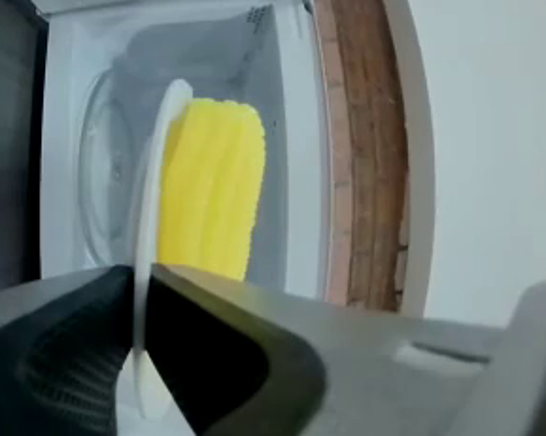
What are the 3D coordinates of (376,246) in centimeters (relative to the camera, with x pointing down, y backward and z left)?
(7.7, -80.7, -26.6)

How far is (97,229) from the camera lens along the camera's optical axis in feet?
0.765

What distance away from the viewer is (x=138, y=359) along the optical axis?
113 mm

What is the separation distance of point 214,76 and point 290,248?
30.4cm

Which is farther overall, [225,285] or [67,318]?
[225,285]

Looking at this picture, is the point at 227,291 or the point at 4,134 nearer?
the point at 227,291

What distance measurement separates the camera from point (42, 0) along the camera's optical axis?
0.408 feet

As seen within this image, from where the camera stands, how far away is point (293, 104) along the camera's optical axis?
21.7 centimetres

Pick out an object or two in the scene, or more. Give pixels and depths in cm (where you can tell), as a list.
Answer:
- white plate (153,174)
- corn (214,189): 13.1 cm
- microwave (82,125): 19.3 cm

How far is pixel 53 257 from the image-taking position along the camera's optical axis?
0.195m

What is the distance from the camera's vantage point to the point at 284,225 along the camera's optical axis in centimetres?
23.6

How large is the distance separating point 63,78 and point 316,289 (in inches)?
10.58

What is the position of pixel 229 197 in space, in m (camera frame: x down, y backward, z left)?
(-0.009, -0.136, 0.020)

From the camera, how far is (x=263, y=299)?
94mm

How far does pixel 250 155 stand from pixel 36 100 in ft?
0.662

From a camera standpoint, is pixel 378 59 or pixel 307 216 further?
pixel 378 59

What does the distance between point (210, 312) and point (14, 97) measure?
0.221 metres

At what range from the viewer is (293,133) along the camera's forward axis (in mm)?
221
